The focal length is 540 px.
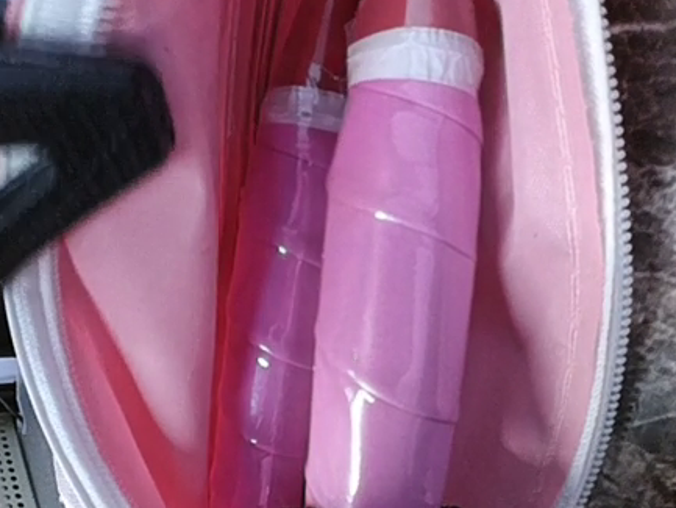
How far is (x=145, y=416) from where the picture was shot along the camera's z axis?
89mm

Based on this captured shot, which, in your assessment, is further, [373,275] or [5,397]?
[5,397]

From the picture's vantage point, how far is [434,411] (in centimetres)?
7.9

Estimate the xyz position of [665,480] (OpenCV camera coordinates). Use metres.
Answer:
(0.054, 0.038, 0.072)

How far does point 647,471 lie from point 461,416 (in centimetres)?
3.6

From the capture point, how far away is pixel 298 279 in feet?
0.30

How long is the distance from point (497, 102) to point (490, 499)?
7.1cm

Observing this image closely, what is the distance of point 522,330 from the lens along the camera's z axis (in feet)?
0.29

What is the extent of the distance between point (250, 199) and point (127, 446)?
50 mm

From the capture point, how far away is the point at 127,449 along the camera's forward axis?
0.09 metres

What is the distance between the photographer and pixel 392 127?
7.8 centimetres

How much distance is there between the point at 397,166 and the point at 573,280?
0.03 metres

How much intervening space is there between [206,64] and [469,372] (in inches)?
2.71

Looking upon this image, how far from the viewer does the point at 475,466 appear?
92 mm

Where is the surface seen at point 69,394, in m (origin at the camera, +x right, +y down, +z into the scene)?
(-0.048, 0.025, 0.085)

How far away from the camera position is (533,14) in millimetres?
77

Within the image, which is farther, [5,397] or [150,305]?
[5,397]

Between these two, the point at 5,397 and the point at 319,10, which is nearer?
the point at 319,10

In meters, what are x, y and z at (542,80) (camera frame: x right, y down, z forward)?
(0.033, -0.028, 0.079)

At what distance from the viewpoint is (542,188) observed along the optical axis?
82 mm
